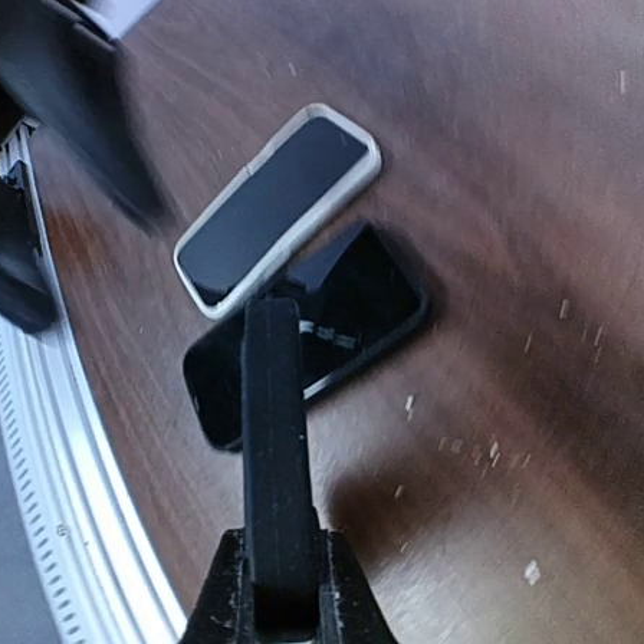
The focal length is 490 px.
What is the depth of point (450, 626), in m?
0.182
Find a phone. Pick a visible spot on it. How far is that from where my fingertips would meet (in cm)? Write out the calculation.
Where the fingertips would meet: at (292, 556), depth ~ 9.2 cm
Phone: at (321, 158), depth ~ 30.4 cm
Forward = object depth - fingertip depth = 30.4 - 9.2 = 21.2 cm
Right of the fingertips ~ 2.2 cm
Down from the fingertips ~ -14.2 cm
Straight-line distance = sqrt(forward**2 + right**2 + down**2) = sqrt(21.2**2 + 2.2**2 + (-14.2)**2) = 25.6 cm
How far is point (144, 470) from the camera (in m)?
0.303
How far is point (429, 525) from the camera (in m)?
0.207
